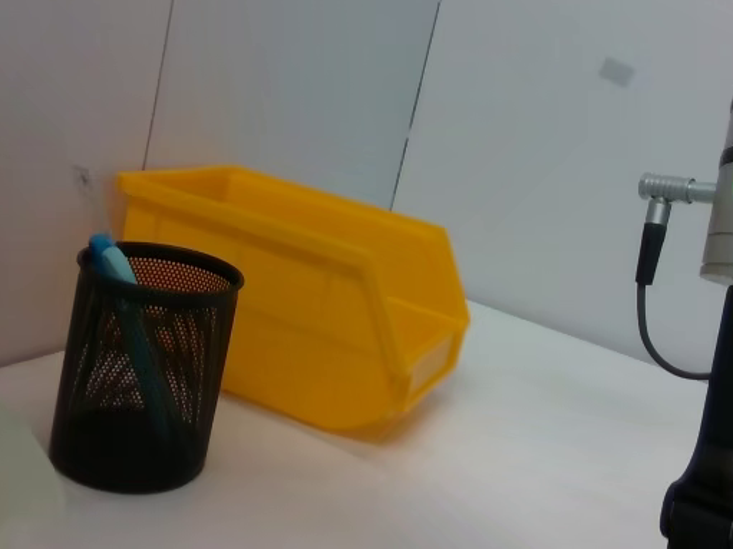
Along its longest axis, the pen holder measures 129 millimeters.
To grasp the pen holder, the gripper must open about 77 millimeters.
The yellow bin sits 519 millimeters from the camera.
